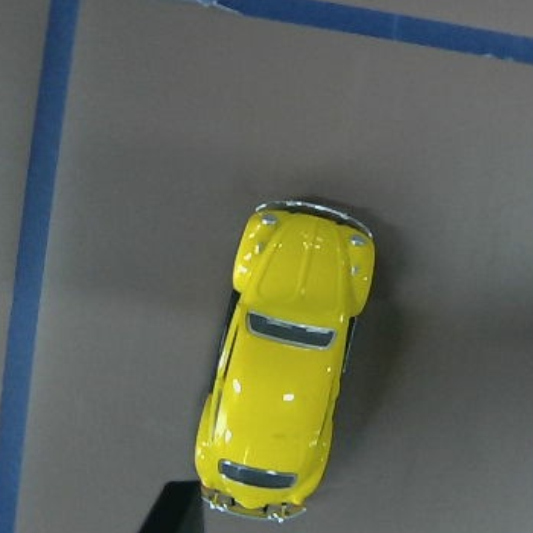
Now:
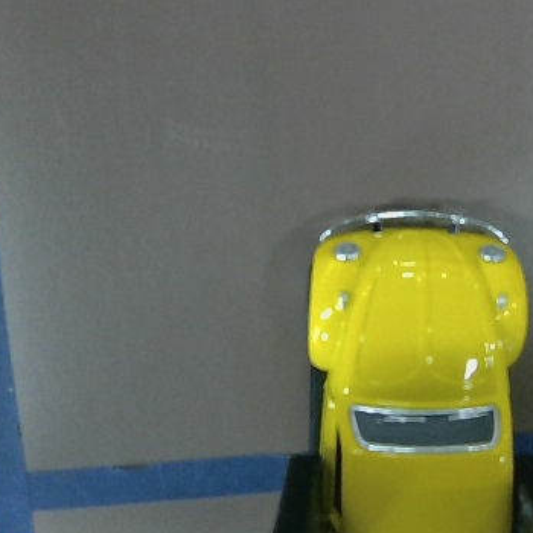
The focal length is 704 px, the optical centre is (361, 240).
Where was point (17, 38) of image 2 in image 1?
[62, 378]
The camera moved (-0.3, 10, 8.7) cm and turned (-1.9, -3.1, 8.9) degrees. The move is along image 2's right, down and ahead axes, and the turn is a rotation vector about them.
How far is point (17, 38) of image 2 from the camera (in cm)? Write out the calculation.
In image 1: (62, 378)
Lens distortion: small
Without the rotation = (62, 378) rotated by (1.9, 3.1, -8.9) degrees = (130, 392)
Parallax in y = 392 − 38 = 354 px
Pixels from centre = 392 − 240 = 152 px
Depth = (focal length × move down − pixels from centre × move ahead) / parallax = (704 × 10 − 152 × 8.7) / 354 = (7040 − 1322.4) / 354 = 5717.6 / 354 = 16.2 cm
